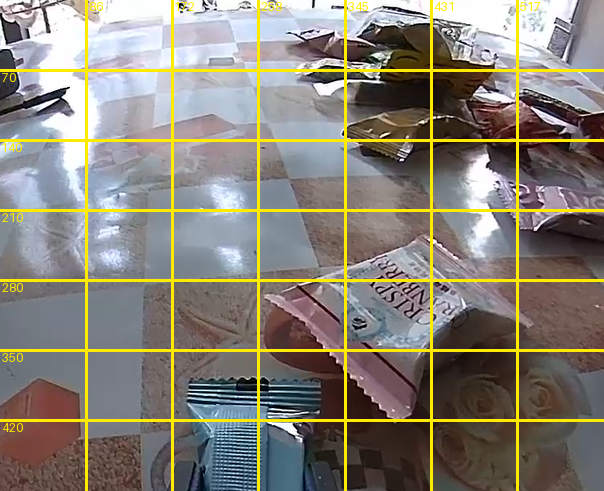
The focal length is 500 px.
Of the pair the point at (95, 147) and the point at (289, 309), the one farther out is the point at (95, 147).
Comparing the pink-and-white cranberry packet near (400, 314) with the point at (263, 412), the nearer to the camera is the point at (263, 412).
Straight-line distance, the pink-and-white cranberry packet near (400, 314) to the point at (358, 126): six inches.
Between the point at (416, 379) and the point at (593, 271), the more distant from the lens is the point at (593, 271).
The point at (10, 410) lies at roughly five inches from the camera.
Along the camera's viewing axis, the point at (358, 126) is ten inches out.
